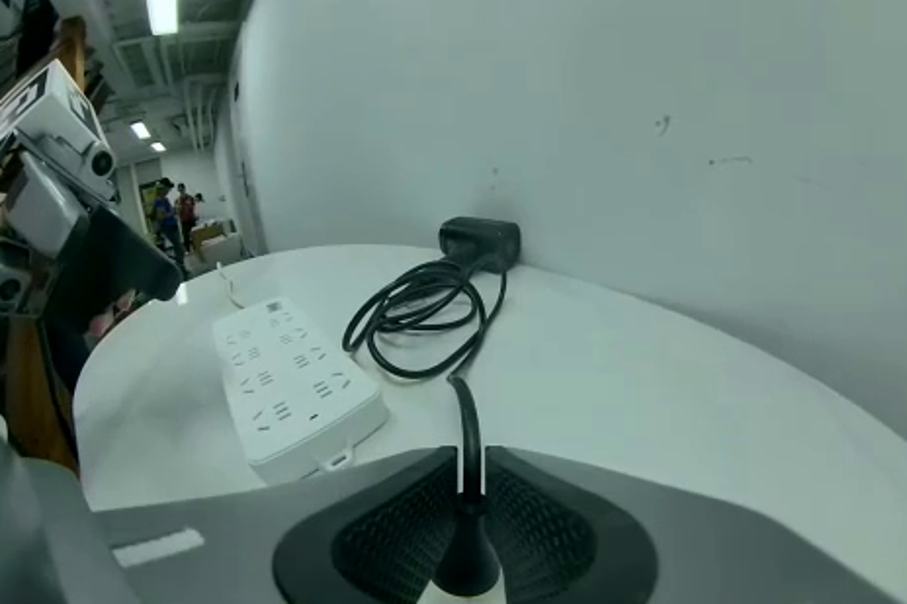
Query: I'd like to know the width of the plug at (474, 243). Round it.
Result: approximately 7 cm
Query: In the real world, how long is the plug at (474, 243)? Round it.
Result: approximately 13 cm
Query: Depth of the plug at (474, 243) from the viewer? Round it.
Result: approximately 42 cm
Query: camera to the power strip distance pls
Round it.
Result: approximately 17 cm
